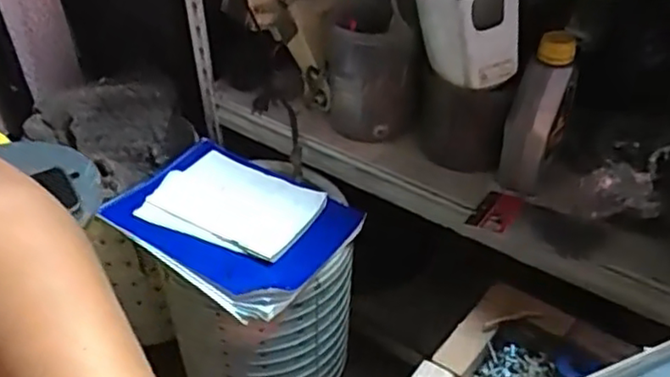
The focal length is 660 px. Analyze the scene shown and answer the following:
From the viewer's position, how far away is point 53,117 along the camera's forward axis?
102.6 cm

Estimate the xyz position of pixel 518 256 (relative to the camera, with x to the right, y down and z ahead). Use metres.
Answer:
(0.232, 0.086, 0.834)

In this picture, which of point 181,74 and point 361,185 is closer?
point 361,185

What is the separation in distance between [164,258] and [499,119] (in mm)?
474

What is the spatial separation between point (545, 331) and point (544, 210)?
0.164m

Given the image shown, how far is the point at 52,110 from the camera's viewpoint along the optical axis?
3.412ft

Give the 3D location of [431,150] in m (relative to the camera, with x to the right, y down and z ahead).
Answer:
(0.139, -0.055, 0.953)

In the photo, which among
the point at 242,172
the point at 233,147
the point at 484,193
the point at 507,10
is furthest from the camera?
the point at 233,147

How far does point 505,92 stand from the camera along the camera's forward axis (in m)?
0.843

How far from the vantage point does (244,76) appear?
1.136 metres

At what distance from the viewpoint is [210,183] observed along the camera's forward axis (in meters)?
0.974

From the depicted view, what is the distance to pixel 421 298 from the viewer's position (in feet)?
3.704

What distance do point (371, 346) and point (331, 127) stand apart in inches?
16.92

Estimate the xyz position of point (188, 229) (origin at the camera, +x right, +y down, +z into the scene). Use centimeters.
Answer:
(-19.9, 5.6, 89.6)

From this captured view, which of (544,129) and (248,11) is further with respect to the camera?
(248,11)

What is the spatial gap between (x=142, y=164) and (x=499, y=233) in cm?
57.1

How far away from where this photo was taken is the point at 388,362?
1.187 m

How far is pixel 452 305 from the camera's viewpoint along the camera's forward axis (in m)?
1.088

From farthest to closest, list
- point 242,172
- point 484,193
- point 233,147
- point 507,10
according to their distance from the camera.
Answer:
point 233,147, point 242,172, point 484,193, point 507,10

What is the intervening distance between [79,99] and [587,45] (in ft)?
2.526

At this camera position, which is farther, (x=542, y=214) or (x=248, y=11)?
(x=248, y=11)

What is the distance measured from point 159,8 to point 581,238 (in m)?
0.685

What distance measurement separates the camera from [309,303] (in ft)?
2.974
